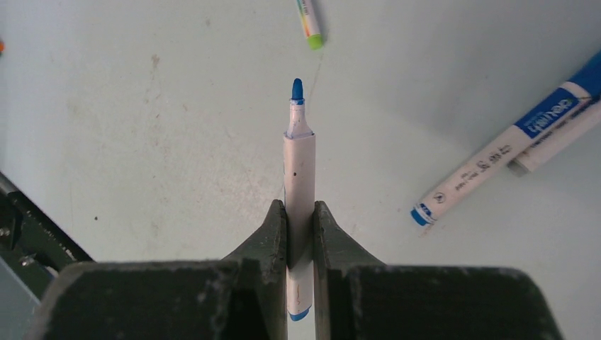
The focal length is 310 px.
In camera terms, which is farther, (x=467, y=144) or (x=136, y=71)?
(x=136, y=71)

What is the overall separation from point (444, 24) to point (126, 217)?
357mm

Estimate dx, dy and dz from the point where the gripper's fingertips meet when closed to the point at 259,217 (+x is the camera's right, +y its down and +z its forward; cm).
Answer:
(-3.7, 2.3, 11.7)

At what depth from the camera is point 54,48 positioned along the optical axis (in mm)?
349

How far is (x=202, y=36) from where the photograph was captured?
26.3 centimetres

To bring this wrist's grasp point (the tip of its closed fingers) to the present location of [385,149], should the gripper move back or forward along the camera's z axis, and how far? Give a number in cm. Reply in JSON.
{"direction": "forward", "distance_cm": 6.5}

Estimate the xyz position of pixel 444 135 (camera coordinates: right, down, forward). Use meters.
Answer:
(0.091, -0.023, 0.198)

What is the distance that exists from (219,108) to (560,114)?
0.24 metres

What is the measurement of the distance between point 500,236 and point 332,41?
0.17m

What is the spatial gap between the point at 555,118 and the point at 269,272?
179 millimetres

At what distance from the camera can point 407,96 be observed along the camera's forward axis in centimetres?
20.3

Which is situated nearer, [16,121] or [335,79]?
[335,79]

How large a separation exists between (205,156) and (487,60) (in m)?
0.23

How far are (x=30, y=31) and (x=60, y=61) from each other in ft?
0.21

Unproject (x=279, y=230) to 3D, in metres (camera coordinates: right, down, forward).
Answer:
(-0.008, 0.020, 0.103)

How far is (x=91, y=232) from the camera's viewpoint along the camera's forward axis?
37.6 centimetres

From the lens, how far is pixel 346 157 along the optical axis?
0.23 metres

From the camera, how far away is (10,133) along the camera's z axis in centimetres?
41.8

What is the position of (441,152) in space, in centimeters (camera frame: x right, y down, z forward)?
(9.1, -1.2, 19.9)

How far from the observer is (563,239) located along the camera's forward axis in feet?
0.59

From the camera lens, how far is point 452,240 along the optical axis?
0.20 meters

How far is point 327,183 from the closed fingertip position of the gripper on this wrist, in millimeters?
89

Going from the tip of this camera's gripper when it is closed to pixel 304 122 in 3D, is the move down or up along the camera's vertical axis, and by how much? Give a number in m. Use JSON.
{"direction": "up", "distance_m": 0.036}

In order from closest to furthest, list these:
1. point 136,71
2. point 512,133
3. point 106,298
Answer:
point 106,298 → point 512,133 → point 136,71

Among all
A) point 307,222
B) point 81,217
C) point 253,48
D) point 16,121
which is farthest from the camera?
point 16,121

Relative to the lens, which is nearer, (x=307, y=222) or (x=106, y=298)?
(x=106, y=298)

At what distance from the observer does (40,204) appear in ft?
1.36
